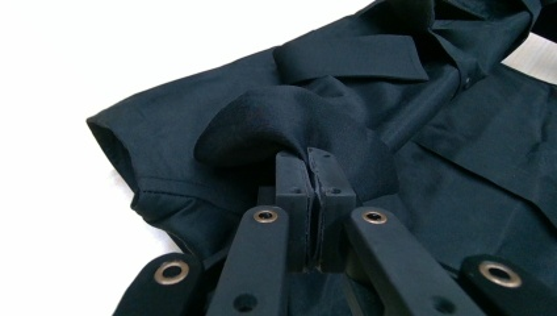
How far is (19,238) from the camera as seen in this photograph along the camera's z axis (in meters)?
0.175

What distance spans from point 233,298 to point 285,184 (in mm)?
42

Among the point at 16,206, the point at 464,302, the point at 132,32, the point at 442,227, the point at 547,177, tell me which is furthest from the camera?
the point at 132,32

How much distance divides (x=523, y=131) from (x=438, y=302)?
35.1cm

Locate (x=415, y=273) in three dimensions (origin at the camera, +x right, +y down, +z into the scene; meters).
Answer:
(0.026, 0.022, 0.054)

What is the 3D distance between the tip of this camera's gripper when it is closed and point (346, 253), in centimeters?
4.0

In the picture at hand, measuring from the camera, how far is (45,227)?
182mm

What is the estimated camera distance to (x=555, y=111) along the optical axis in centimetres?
33.6

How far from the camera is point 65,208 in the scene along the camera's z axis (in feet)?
0.626

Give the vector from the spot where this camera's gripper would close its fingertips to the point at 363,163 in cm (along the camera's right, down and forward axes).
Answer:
(3.9, -0.4, 5.0)

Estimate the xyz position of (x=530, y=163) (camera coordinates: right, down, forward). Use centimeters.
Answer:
(23.9, 0.5, 26.9)

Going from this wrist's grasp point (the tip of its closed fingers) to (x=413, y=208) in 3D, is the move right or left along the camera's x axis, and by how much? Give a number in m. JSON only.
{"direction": "right", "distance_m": 0.098}

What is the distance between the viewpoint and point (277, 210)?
76 mm

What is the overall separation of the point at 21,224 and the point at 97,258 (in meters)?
0.056

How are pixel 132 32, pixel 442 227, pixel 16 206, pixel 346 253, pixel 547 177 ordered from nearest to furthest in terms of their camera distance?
pixel 346 253 < pixel 16 206 < pixel 442 227 < pixel 547 177 < pixel 132 32

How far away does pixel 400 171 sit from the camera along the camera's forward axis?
25.0 centimetres

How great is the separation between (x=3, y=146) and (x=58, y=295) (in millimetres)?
128

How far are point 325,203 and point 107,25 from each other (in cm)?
35.4

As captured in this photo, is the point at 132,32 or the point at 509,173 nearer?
the point at 509,173

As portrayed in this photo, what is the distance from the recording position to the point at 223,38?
33.6 cm

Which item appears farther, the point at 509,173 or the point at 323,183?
the point at 509,173

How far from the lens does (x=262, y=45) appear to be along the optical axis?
33.8cm

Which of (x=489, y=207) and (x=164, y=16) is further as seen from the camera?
(x=164, y=16)

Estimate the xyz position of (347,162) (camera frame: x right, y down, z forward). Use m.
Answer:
(0.038, 0.002, 0.159)

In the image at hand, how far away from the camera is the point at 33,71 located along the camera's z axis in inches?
10.30

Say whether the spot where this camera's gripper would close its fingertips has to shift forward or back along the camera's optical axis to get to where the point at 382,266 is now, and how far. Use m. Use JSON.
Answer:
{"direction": "back", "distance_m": 0.057}

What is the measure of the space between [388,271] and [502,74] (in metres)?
0.446
